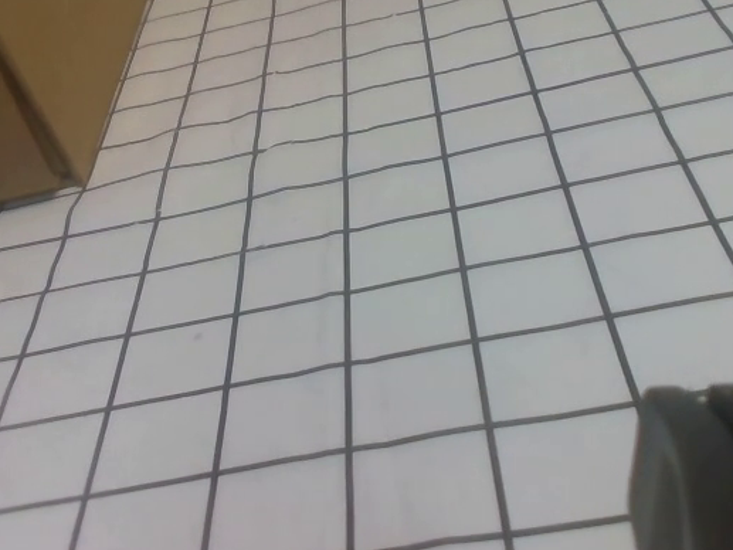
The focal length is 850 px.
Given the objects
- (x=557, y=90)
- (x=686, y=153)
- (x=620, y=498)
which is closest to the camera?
(x=620, y=498)

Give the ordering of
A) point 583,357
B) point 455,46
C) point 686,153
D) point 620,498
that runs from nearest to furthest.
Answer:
point 620,498
point 583,357
point 686,153
point 455,46

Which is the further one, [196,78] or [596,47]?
[196,78]

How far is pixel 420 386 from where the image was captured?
307 mm

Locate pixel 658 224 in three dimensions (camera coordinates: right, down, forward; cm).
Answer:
(11.5, -2.0, 34.0)

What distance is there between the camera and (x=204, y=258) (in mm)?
394

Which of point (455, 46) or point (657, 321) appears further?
point (455, 46)

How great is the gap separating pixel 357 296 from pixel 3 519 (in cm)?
15.5

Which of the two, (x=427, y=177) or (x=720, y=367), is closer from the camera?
(x=720, y=367)

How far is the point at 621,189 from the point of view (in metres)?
0.361

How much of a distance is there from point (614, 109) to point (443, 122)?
0.082 metres

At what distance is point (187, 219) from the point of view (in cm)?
42.1

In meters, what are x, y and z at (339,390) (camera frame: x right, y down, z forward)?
(-0.010, 0.043, 0.315)

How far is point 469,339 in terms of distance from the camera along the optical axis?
319 mm

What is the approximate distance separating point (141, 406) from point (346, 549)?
0.366ft

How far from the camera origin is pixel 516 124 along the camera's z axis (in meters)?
0.415

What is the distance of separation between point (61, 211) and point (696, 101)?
32.0 centimetres

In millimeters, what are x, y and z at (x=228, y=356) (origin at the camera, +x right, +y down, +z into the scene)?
(-55, 33, 343)

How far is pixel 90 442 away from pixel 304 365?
8.6cm

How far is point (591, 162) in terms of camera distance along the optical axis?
380 millimetres

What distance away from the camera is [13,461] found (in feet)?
1.076

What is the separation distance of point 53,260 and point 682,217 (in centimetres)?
29.0

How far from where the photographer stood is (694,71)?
1.351ft
